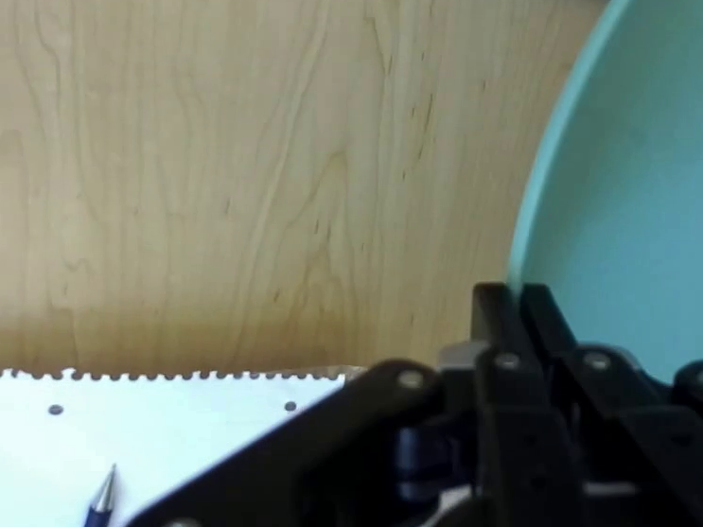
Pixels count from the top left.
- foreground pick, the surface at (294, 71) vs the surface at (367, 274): the surface at (294, 71)
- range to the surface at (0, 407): 31.0 centimetres
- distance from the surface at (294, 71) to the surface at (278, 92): 1.2 centimetres
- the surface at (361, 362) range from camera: 39.9 centimetres
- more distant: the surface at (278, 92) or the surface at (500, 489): the surface at (278, 92)
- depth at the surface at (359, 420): 10.9 centimetres
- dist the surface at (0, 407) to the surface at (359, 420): 25.5 centimetres
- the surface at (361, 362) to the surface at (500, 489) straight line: 31.4 centimetres
